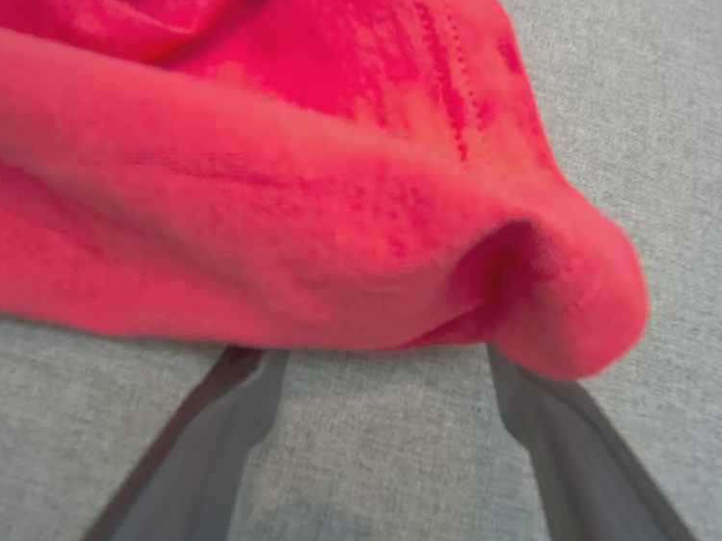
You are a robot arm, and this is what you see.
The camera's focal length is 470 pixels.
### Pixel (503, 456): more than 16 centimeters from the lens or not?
no

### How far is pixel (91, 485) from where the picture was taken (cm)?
about 9 centimeters

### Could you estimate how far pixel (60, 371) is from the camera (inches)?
about 4 inches

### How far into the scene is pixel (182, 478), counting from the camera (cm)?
about 7 centimeters

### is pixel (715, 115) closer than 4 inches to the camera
no

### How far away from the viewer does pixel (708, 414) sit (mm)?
about 110 millimeters

